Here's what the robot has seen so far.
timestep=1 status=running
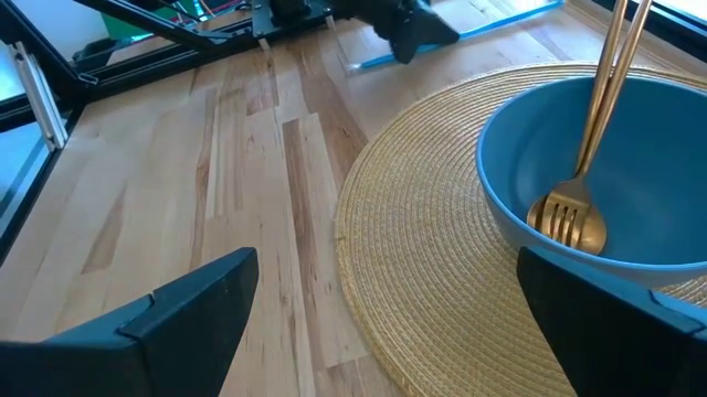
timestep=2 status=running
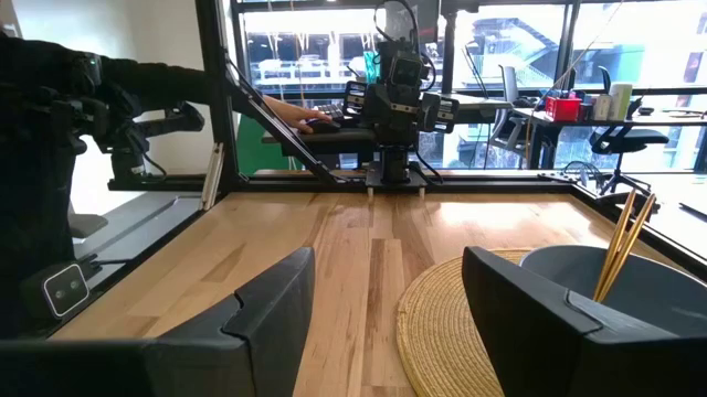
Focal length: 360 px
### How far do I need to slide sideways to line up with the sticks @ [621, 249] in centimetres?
24.2 cm right.

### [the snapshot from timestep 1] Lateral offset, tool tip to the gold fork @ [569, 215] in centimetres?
12.9 cm right.

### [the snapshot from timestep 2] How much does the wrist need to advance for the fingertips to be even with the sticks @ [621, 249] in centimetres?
20.9 cm.

